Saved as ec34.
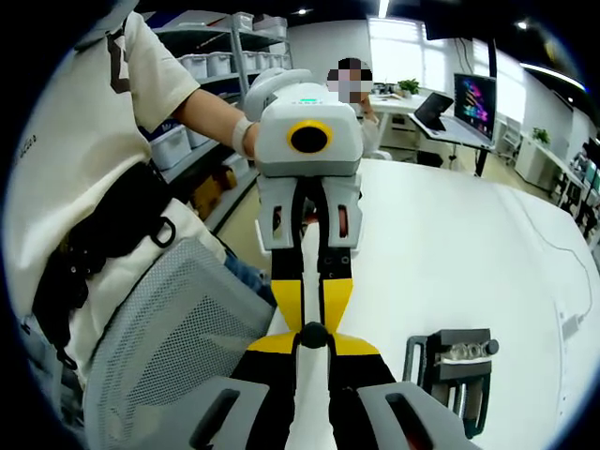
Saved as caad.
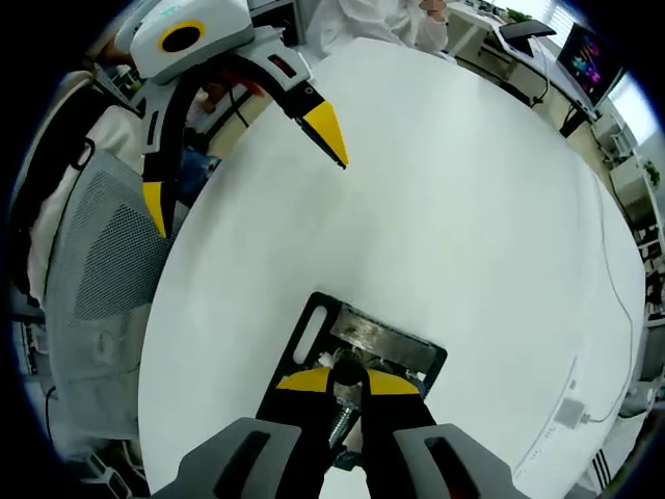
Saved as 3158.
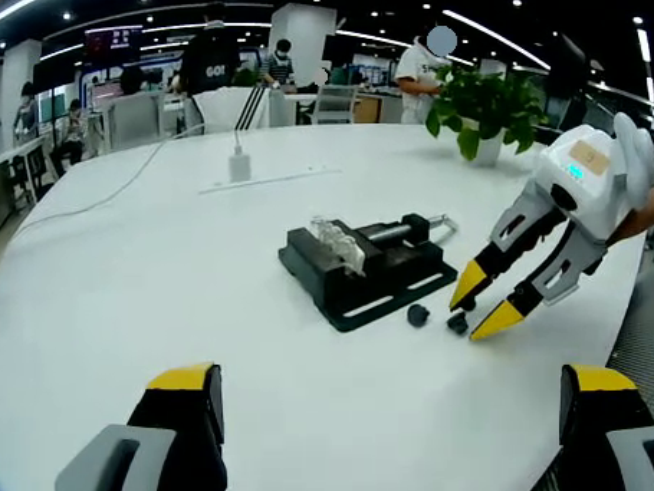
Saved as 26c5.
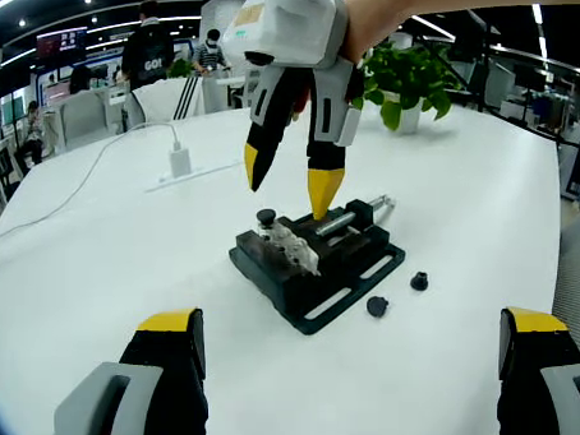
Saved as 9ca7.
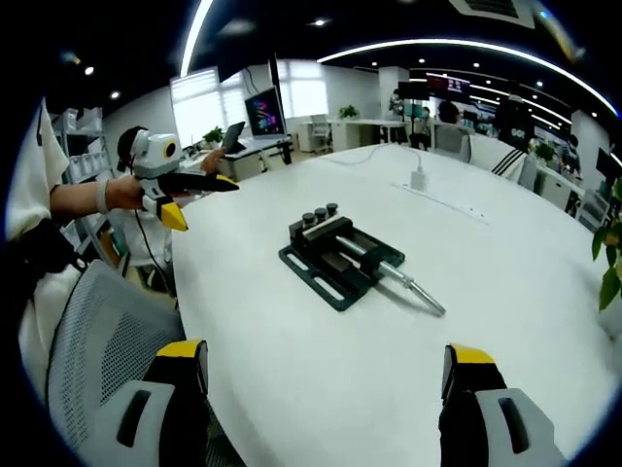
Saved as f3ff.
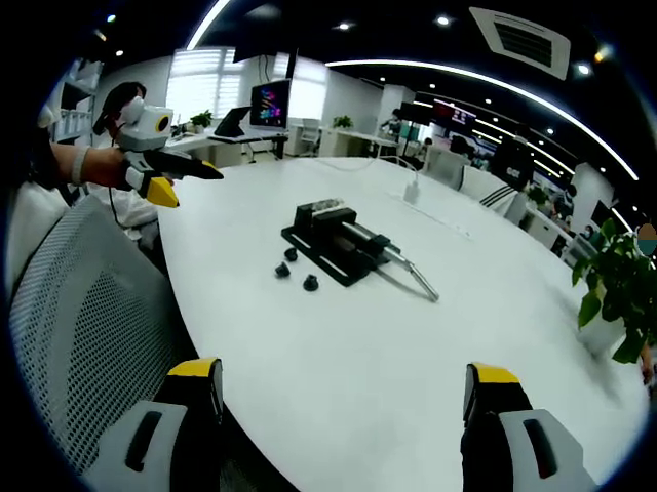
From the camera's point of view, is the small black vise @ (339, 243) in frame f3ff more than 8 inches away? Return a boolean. True
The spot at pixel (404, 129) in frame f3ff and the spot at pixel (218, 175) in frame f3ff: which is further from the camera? The spot at pixel (404, 129) in frame f3ff
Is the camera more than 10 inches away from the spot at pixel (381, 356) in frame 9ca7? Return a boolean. False
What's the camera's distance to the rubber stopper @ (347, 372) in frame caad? 4.6 inches
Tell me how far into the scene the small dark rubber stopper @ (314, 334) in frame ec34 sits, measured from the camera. 4.5 inches
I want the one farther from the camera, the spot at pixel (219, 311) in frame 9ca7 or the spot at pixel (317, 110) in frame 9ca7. The spot at pixel (317, 110) in frame 9ca7
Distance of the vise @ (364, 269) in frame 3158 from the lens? 10.4 inches
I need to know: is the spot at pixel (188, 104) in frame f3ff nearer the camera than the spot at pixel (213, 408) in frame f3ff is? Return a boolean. False
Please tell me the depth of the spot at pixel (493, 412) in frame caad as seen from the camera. 6.5 inches
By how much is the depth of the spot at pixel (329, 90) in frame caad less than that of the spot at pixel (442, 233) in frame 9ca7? 4.0 inches
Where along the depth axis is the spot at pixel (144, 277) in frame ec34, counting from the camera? 5.9 inches
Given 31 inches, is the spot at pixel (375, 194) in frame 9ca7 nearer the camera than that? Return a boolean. True
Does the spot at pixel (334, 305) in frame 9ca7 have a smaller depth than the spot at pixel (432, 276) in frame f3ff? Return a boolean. True
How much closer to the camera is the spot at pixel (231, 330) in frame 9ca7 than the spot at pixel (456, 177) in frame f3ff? 30.8 inches
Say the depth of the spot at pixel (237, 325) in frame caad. 7.5 inches
